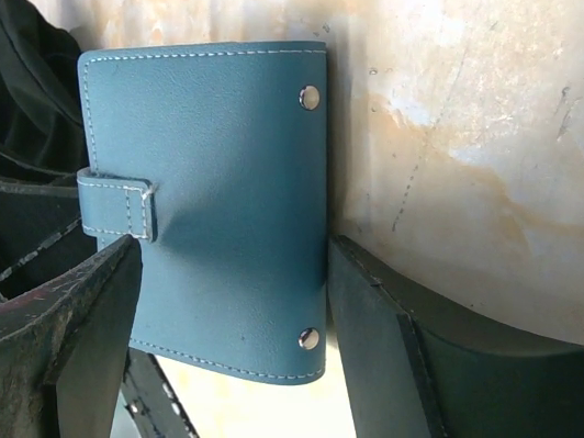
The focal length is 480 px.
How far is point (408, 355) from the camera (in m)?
0.08
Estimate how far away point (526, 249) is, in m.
0.10
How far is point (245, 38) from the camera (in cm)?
17.7
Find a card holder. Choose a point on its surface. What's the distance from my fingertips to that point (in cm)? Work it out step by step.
Where the fingertips would meet: at (236, 243), depth ~ 14.9 cm
Card holder: at (202, 182), depth ~ 14.3 cm
Ahead = object depth - fingertip depth = 14.3 - 14.9 = -0.6 cm
Right of the fingertips ~ -1.0 cm
Down from the fingertips ~ -1.9 cm
Distance = sqrt(ahead**2 + right**2 + down**2) = sqrt((-0.6)**2 + (-1.0)**2 + (-1.9)**2) = 2.2 cm
